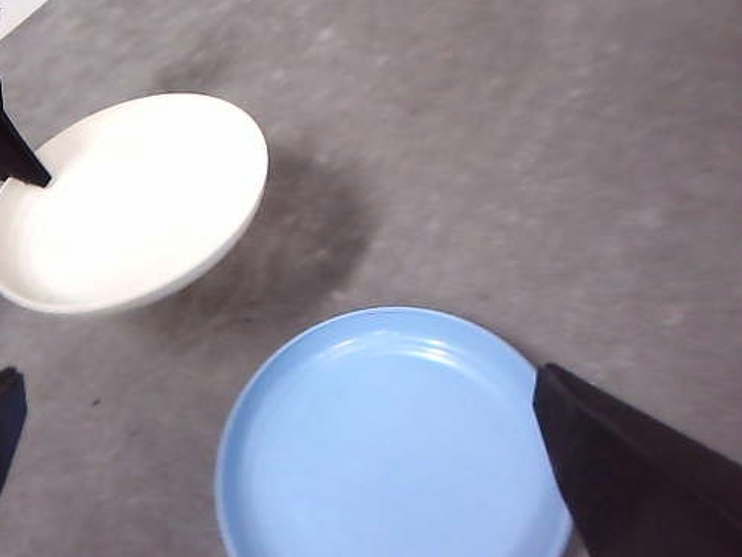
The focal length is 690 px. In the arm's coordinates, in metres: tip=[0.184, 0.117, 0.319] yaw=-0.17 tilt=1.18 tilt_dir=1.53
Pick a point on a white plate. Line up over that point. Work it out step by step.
White plate: pixel (124, 201)
Going straight down, the gripper lands: below the picture
Error right in the picture ≈ -0.164 m
Error up in the picture ≈ 0.278 m
Picture right, in the arm's axes = (cos(yaw), sin(yaw)) = (cos(-0.17), sin(-0.17)) = (0.986, -0.169)
Picture up, in the arm's axes = (-sin(yaw), cos(yaw)) = (0.169, 0.986)
Move = error right × picture right + error up × picture up = -0.164 × (0.986, -0.169) + 0.278 × (0.169, 0.986) = (-0.115, 0.302) m
Goal = tip + move = (0.184, 0.117) + (-0.115, 0.302) = (0.069, 0.419) m
Distance to move = √((-0.115)² + 0.302²) = 0.323 m
Lined up already (within 0.02 m)? 0.323 ≥ 0.02, so no
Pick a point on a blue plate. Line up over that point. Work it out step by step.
Blue plate: pixel (397, 454)
Going straight down, the gripper lands: below the picture
Error right in the picture ≈ -0.014 m
Error up in the picture ≈ 0.129 m
Picture right, in the arm's axes = (cos(yaw), sin(yaw)) = (cos(-0.17), sin(-0.17)) = (0.986, -0.169)
Picture up, in the arm's axes = (-sin(yaw), cos(yaw)) = (0.169, 0.986)
Move = error right × picture right + error up × picture up = -0.014 × (0.986, -0.169) + 0.129 × (0.169, 0.986) = (0.008, 0.130) m
Goal = tip + move = (0.184, 0.117) + (0.008, 0.130) = (0.192, 0.247) m
Distance to move = √(0.008² + 0.130²) = 0.130 m
Lined up already (within 0.02 m)? 0.130 ≥ 0.02, so no
